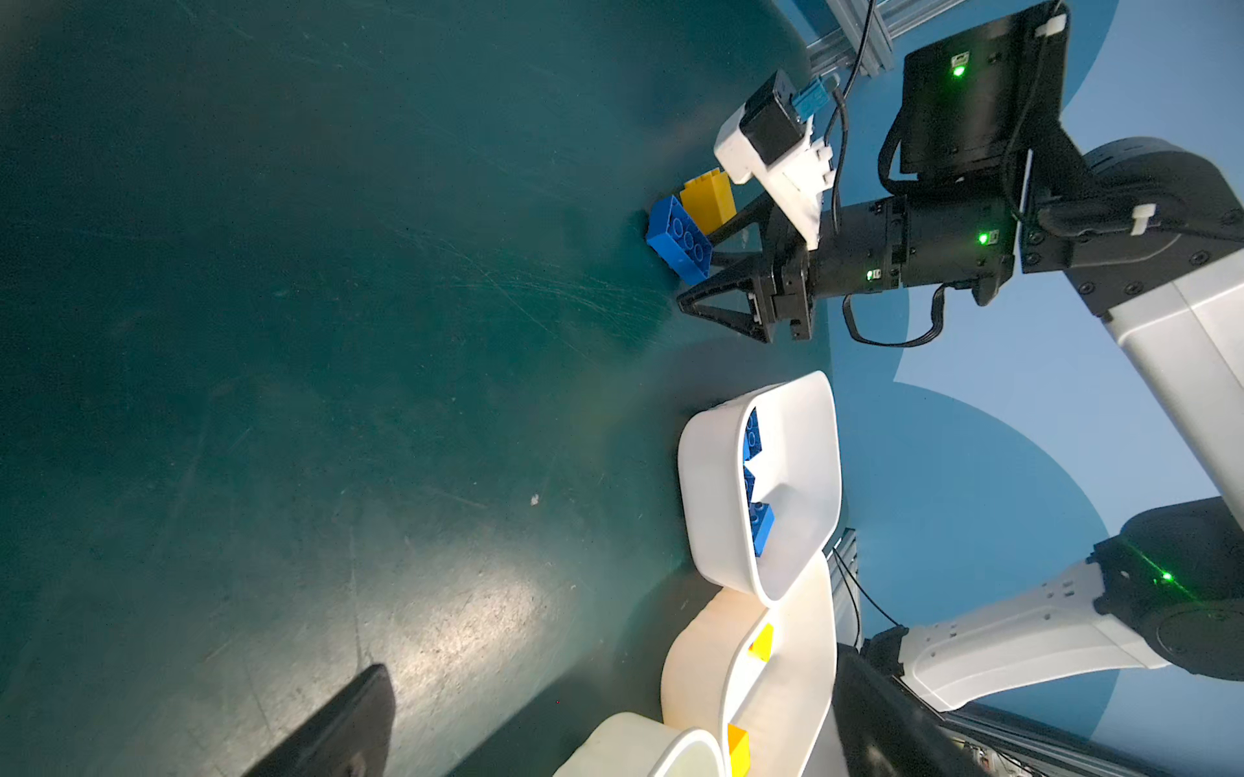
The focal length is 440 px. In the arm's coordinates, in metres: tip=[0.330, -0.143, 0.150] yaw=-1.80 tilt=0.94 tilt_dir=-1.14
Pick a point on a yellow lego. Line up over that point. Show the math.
Yellow lego: pixel (706, 198)
Going straight down, the gripper lands at: (368, 563)
Error right in the image ≈ 0.241 m
Error up in the image ≈ 0.238 m
Image right, in the arm's axes = (cos(yaw), sin(yaw)) = (cos(-1.80), sin(-1.80)) = (-0.227, -0.974)
Image up, in the arm's axes = (-sin(yaw), cos(yaw)) = (0.974, -0.227)
Move = error right · image right + error up · image up = 0.241 · (-0.227, -0.974) + 0.238 · (0.974, -0.227) = (0.177, -0.289) m
Goal = tip + move = (0.330, -0.143) + (0.177, -0.289) = (0.507, -0.432) m
Distance to move = √(0.177² + (-0.289)²) = 0.339 m
Lined up already (within 0.02 m)? 0.339 ≥ 0.02, so no
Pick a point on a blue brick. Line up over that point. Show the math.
Blue brick: pixel (676, 238)
Going straight down, the gripper lands at: (368, 563)
Error right in the image ≈ 0.205 m
Error up in the image ≈ 0.197 m
Image right, in the arm's axes = (cos(yaw), sin(yaw)) = (cos(-1.80), sin(-1.80)) = (-0.227, -0.974)
Image up, in the arm's axes = (-sin(yaw), cos(yaw)) = (0.974, -0.227)
Move = error right · image right + error up · image up = 0.205 · (-0.227, -0.974) + 0.197 · (0.974, -0.227) = (0.145, -0.244) m
Goal = tip + move = (0.330, -0.143) + (0.145, -0.244) = (0.475, -0.387) m
Distance to move = √(0.145² + (-0.244)²) = 0.284 m
Lined up already (within 0.02 m)? 0.284 ≥ 0.02, so no
